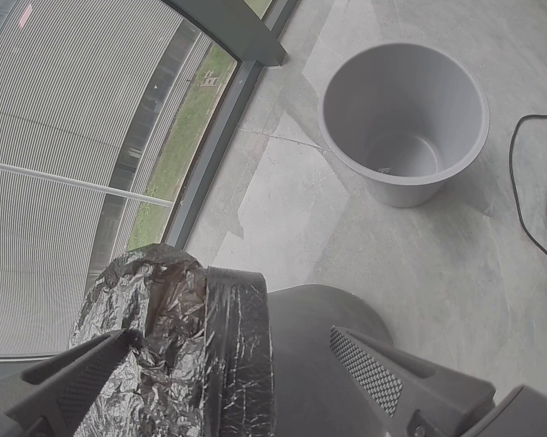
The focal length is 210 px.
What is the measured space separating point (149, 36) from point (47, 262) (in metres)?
0.76

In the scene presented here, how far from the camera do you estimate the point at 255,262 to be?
0.59 m

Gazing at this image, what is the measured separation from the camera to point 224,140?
2.314 ft

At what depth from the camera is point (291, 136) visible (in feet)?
1.96

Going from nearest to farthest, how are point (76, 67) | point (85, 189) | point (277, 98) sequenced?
point (76, 67), point (85, 189), point (277, 98)

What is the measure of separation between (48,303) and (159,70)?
869 mm

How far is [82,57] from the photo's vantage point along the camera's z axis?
12.25 inches

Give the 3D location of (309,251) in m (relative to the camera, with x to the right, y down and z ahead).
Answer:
(0.089, 0.080, 0.522)

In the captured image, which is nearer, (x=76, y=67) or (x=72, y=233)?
(x=76, y=67)

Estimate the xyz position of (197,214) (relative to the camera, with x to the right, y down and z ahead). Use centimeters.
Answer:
(-27.3, -1.6, 74.0)

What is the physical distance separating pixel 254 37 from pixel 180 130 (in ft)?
1.26

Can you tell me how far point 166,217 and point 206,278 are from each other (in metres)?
0.73

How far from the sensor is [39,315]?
410 mm

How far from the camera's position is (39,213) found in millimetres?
361

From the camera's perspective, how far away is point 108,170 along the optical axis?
1.623 ft

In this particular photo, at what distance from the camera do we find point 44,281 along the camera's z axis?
412mm

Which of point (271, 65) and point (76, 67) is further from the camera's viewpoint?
point (271, 65)

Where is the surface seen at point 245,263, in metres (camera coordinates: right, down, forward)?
(-0.078, 0.130, 0.605)

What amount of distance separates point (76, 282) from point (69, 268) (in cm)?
7.2

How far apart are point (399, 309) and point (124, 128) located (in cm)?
82.1

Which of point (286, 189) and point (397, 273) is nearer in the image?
point (397, 273)

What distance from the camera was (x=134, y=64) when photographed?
0.43 metres

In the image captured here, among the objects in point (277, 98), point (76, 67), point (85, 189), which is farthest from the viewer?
point (277, 98)
